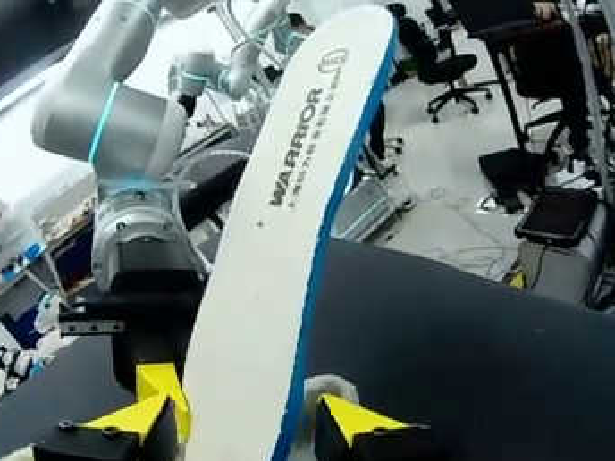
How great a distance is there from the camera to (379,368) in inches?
9.18

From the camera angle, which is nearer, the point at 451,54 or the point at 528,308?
the point at 528,308

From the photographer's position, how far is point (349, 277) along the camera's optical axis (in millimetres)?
343

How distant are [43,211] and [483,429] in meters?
4.66

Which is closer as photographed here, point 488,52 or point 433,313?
point 433,313

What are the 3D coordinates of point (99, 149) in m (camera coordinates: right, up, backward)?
(-0.197, 0.083, -0.320)

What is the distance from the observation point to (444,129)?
300.2cm

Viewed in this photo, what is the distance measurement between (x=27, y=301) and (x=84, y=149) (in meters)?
4.43

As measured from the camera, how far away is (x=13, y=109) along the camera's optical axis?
3.37m

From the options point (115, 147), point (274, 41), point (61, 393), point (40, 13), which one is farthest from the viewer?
point (40, 13)

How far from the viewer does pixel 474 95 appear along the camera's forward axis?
11.250 ft

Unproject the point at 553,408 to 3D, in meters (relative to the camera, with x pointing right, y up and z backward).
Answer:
(0.131, -0.085, -0.149)

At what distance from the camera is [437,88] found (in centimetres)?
400.9

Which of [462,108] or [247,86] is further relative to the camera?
[462,108]

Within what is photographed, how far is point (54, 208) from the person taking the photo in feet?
12.01

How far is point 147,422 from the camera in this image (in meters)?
0.08

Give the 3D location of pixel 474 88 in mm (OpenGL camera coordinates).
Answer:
(1624, 1359, -3183)

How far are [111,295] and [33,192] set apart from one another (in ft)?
15.15

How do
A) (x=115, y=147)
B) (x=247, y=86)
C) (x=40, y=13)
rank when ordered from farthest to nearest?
1. (x=40, y=13)
2. (x=247, y=86)
3. (x=115, y=147)

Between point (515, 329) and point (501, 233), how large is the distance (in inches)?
60.73

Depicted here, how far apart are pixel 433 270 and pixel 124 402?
319 millimetres

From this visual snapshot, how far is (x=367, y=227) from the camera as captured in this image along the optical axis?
1896 mm

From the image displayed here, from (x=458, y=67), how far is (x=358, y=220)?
6.871 feet
